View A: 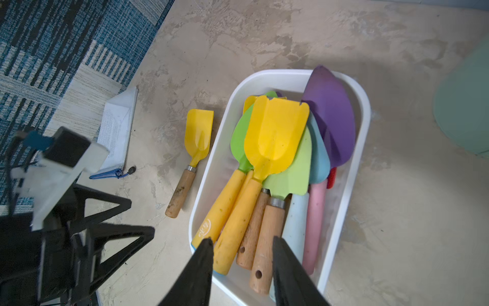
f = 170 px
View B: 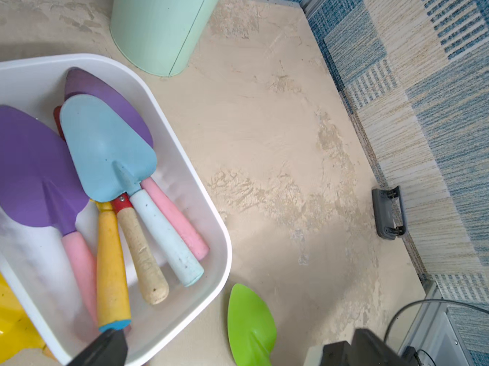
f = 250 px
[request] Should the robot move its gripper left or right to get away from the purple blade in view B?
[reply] right
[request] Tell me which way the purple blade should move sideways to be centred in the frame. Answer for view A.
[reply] left
